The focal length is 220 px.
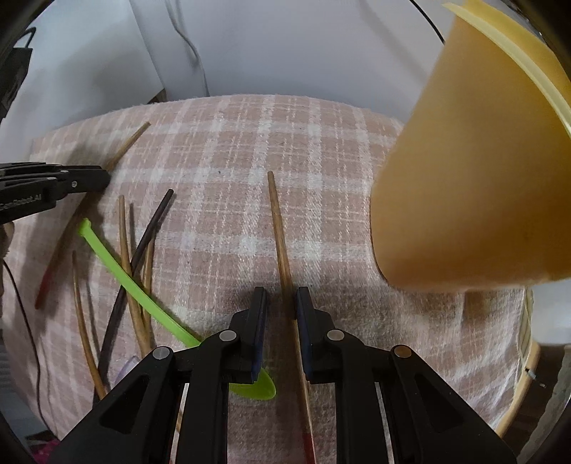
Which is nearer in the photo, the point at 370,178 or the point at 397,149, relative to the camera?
the point at 397,149

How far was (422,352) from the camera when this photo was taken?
4.37 inches

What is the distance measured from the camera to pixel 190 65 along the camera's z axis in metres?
0.268

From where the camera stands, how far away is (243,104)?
162 millimetres

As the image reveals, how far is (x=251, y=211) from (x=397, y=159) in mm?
91

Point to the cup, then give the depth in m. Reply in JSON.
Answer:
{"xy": [464, 171], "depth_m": 0.046}

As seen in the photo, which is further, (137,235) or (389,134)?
(389,134)

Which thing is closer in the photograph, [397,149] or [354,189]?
[397,149]

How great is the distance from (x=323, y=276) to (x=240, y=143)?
0.110m

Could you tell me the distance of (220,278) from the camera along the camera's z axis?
125mm

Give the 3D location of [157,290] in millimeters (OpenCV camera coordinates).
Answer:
(-79, 33, 122)

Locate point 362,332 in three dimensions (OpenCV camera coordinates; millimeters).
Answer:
(48, 57, 117)

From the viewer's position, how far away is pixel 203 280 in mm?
125

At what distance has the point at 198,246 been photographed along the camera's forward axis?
13.0 cm

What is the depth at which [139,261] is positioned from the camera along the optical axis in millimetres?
124

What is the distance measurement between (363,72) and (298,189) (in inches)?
6.72

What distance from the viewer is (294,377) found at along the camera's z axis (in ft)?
0.359

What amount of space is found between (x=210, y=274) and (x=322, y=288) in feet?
0.220

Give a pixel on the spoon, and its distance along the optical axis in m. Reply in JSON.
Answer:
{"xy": [137, 289], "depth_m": 0.110}
